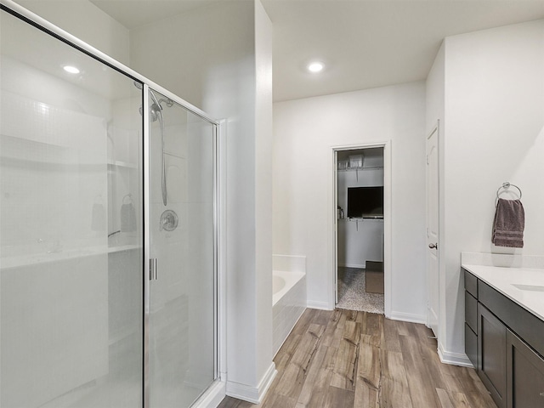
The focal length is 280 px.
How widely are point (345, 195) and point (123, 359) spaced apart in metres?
5.02

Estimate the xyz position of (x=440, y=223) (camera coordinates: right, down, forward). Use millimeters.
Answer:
(1454, 165, 2449)

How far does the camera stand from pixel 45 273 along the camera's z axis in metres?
1.04

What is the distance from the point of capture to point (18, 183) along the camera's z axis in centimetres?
96

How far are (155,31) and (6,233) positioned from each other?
1.93m

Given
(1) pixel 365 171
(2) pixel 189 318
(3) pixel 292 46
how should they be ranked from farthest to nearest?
(1) pixel 365 171, (3) pixel 292 46, (2) pixel 189 318

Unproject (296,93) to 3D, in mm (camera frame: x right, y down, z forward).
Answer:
(296, -1345, 3473)

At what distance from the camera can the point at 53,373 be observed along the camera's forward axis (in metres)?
1.08

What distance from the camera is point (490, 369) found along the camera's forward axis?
70.9 inches

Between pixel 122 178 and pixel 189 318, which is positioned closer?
pixel 122 178

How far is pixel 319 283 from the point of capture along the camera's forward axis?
3.53 m

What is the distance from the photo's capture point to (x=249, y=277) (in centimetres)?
189

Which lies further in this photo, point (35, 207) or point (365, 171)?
point (365, 171)

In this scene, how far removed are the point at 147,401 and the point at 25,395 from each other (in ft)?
1.77

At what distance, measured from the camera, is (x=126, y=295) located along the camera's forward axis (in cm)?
132

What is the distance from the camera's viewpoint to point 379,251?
564 centimetres

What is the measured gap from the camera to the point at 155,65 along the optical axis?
2.21 metres

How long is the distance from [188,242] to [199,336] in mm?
601

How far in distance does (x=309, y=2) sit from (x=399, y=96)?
1731 mm

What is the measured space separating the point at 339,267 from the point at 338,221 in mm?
955

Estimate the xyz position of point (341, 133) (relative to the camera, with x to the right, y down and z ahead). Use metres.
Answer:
(0.84, -0.85, 3.45)

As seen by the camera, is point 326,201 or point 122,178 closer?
point 122,178

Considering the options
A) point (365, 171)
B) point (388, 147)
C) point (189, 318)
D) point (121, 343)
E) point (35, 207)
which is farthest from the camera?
point (365, 171)
